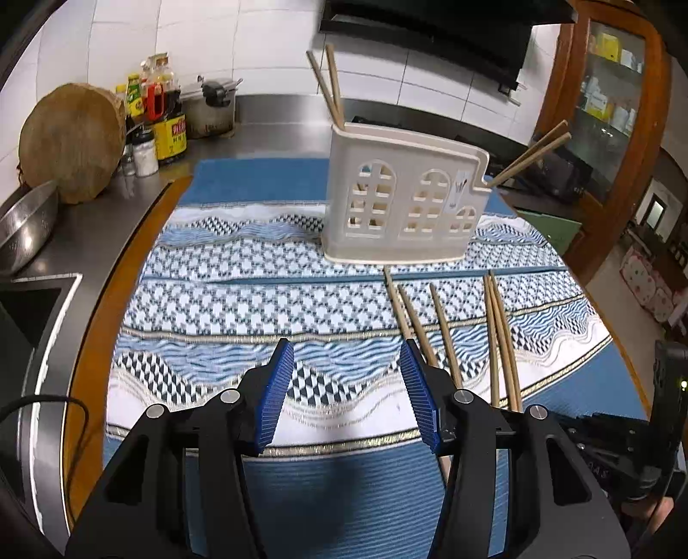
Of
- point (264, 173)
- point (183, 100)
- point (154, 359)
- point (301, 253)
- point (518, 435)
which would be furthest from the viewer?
point (183, 100)

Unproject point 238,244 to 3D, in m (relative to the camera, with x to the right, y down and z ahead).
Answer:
(-0.128, -0.040, 0.294)

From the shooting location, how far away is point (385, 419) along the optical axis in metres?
0.183

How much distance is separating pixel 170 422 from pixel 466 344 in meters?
0.255

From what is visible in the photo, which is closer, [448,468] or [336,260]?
[448,468]

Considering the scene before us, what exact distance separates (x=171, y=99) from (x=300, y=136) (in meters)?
0.414

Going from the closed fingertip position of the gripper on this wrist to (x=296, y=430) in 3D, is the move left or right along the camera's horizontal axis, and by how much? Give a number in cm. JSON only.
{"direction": "left", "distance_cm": 3.7}

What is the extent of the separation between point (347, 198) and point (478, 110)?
3.811ft

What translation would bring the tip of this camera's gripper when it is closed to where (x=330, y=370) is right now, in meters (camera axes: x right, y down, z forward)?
(-0.013, 0.040, 0.076)

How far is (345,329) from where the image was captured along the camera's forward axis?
0.240 meters

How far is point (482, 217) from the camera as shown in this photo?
1.482 feet

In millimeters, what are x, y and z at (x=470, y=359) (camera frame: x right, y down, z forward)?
(120, 80, 231)

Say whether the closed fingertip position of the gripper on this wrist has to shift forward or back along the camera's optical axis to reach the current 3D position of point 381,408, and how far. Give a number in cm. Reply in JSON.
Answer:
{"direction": "forward", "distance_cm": 5.9}

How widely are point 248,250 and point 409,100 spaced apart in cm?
99.2

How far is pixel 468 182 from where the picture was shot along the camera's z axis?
9.80 inches

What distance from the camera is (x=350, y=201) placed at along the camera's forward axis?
249 millimetres

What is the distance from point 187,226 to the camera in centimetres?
31.1

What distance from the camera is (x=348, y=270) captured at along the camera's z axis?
29.1 centimetres

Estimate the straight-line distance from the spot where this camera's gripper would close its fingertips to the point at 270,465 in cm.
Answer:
11.1

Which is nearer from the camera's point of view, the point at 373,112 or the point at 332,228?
the point at 332,228

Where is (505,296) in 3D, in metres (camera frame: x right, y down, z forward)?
(0.207, 0.025, 0.304)

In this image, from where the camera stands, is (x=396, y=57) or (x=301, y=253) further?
(x=396, y=57)

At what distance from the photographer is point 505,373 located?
220 millimetres

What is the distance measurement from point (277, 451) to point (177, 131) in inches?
27.36

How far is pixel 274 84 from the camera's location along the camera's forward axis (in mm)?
755

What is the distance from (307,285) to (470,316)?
18.0 cm

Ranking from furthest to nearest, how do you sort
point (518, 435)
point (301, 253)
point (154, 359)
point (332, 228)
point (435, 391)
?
point (301, 253) → point (332, 228) → point (154, 359) → point (435, 391) → point (518, 435)
